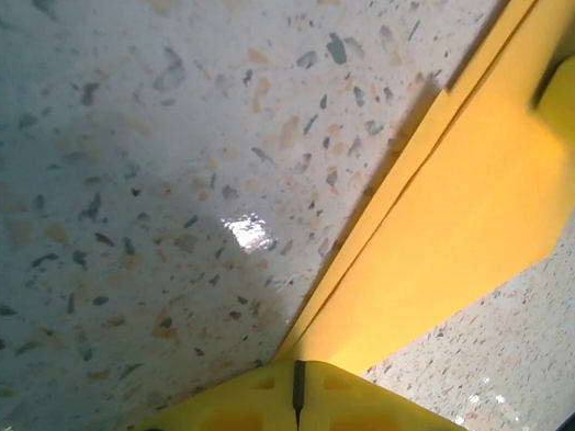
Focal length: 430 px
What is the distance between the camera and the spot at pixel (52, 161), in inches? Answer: Roughly 2.0 in from the viewpoint.
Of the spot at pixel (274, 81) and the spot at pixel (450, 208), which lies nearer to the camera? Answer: The spot at pixel (274, 81) is nearer the lens.
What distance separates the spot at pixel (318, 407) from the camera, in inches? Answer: The depth is 2.7 in.
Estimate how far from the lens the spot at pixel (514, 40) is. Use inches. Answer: The camera is 3.6 in from the spot at pixel (514, 40).
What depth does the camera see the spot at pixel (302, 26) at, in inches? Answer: Estimated at 2.5 in.
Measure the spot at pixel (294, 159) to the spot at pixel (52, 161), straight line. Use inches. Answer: Somewhere around 1.4 in.
